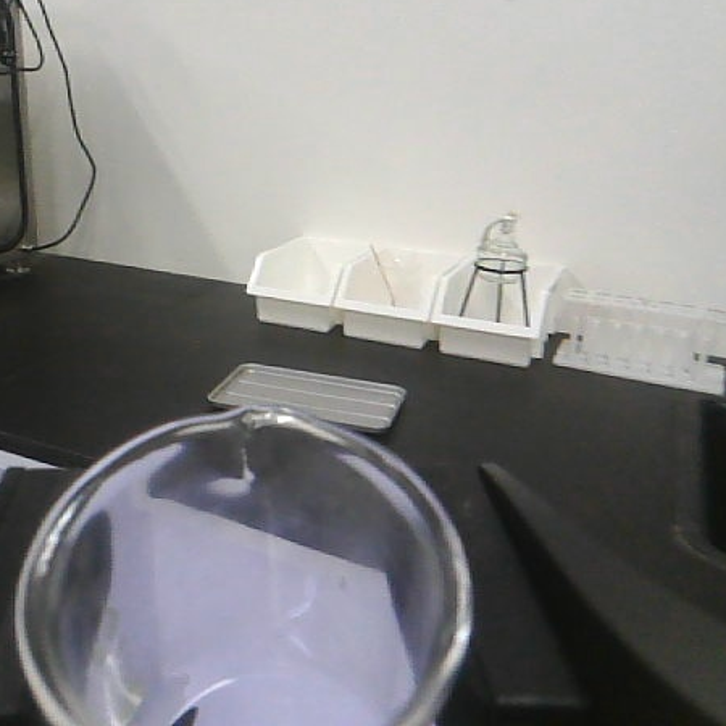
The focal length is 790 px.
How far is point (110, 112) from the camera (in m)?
1.639
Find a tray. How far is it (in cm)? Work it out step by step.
Pixel: (360, 404)
Edge pixels: (222, 383), (397, 410)
Size in pixels = sqrt((397 - 222)**2 + (410 - 383)**2) = 177 px
Real size ~ 23.5 cm
Distance from the camera = focal length * real size / size in pixels = 790 * 23.5 / 177 = 104.9 cm
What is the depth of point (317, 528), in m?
0.110
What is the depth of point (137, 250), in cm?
170.8
